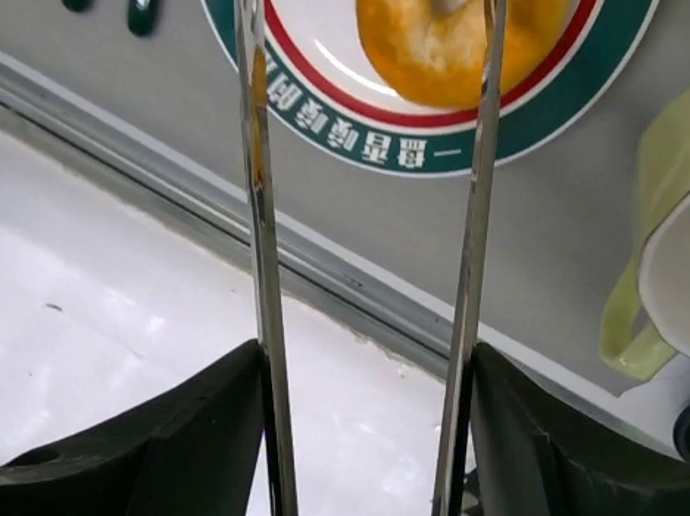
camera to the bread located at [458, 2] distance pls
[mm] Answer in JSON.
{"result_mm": 239}
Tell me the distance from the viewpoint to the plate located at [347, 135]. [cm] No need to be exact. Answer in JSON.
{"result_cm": 29}
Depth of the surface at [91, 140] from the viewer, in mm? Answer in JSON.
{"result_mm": 380}
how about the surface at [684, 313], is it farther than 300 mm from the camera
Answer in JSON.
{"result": false}
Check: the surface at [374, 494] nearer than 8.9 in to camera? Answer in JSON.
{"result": false}
